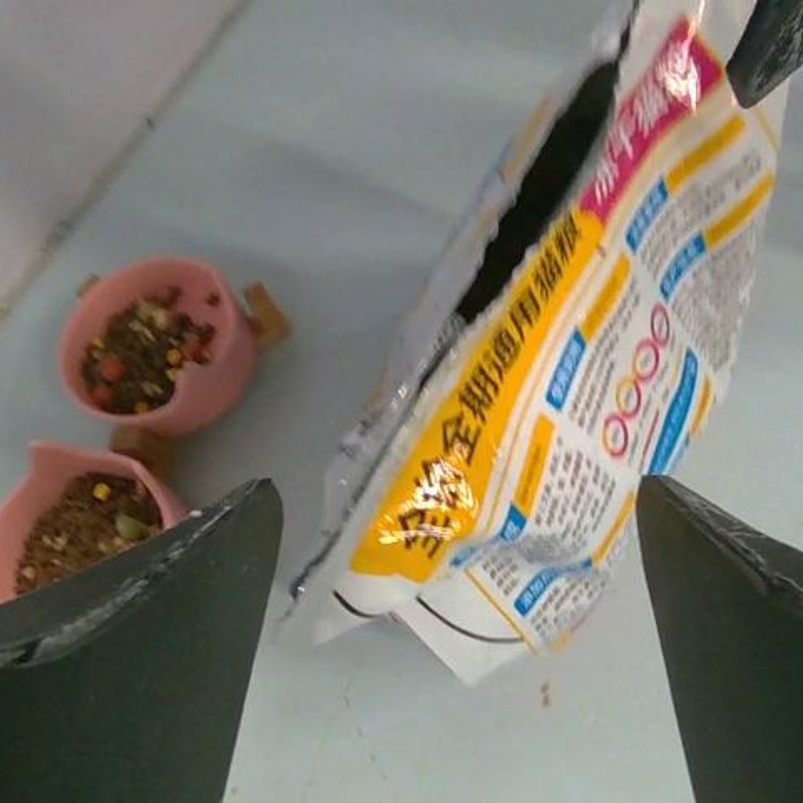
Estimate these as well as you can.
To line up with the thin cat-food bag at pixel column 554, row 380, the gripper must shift right.
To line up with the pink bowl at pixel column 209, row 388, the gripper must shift left.
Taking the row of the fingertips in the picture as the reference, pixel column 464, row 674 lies below it.
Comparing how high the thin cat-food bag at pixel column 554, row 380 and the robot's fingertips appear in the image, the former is higher.
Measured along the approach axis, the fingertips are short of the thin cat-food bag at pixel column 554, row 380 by 4.0 inches.
